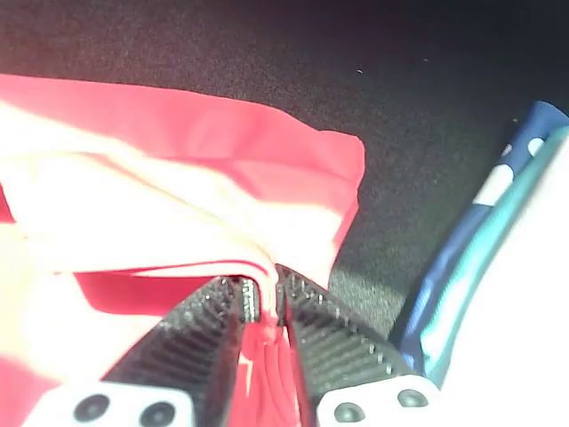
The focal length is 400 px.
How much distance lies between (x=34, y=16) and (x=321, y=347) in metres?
0.197

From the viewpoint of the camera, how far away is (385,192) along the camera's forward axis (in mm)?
209

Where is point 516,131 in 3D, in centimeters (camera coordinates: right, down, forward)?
(11.5, -4.3, 21.0)

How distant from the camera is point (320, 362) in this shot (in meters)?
0.089

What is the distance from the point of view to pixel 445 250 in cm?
19.5

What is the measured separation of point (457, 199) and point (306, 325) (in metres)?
0.138

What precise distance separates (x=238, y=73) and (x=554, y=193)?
152 millimetres

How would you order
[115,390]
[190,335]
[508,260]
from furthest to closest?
1. [508,260]
2. [190,335]
3. [115,390]

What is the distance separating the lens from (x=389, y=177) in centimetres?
21.0

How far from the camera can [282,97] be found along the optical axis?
0.648 ft

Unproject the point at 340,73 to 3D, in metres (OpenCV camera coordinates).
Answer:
(0.022, -0.070, 0.201)

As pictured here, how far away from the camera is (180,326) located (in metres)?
0.099

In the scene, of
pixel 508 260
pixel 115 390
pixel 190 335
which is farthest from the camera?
pixel 508 260

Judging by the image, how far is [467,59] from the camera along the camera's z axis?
21.0 cm

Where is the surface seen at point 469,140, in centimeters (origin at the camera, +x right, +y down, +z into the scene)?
(9.1, -3.9, 21.0)

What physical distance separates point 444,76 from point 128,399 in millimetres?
202

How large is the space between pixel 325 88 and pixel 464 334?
0.130 m

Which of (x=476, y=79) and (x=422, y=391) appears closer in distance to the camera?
(x=422, y=391)

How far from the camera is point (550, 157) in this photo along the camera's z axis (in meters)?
0.184

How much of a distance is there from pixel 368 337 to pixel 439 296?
3.71 inches

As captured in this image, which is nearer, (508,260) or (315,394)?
(315,394)

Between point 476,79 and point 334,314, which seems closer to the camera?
point 334,314

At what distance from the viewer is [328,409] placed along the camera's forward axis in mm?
74
